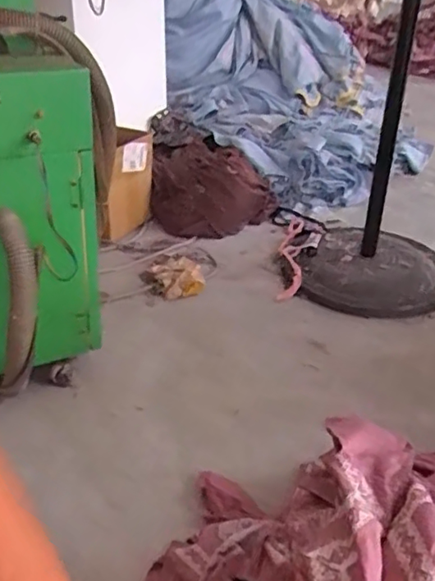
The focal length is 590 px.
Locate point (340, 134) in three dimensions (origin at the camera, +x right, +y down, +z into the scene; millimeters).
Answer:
(395, -505, 1901)

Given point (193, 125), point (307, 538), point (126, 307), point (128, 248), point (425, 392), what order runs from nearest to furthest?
point (307, 538) < point (425, 392) < point (126, 307) < point (128, 248) < point (193, 125)

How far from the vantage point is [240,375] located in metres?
1.150

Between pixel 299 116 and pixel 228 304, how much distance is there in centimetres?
89.0

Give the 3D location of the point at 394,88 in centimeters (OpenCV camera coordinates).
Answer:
(31.7, -36.3, 105.6)

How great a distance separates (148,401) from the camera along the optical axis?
3.481ft

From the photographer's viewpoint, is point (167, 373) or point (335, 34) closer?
point (167, 373)

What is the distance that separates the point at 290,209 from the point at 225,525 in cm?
108.2

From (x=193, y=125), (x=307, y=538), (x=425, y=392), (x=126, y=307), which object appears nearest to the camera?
(x=307, y=538)

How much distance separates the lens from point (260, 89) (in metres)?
1.927

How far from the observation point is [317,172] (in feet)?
5.551

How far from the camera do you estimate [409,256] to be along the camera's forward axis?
4.733 feet

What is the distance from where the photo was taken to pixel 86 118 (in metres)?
0.862

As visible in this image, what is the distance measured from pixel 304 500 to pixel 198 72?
150.8cm

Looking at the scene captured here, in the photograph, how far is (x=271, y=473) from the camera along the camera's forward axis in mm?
932

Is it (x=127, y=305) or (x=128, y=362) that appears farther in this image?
(x=127, y=305)

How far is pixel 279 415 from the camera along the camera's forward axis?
3.482 ft

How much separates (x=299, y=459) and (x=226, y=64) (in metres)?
1.373

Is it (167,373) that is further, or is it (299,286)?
(299,286)

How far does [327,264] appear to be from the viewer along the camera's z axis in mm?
1425

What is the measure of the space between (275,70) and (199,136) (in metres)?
0.383

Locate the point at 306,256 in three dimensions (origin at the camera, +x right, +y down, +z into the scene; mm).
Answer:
(214, -83, 1431)

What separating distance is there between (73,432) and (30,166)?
430 millimetres
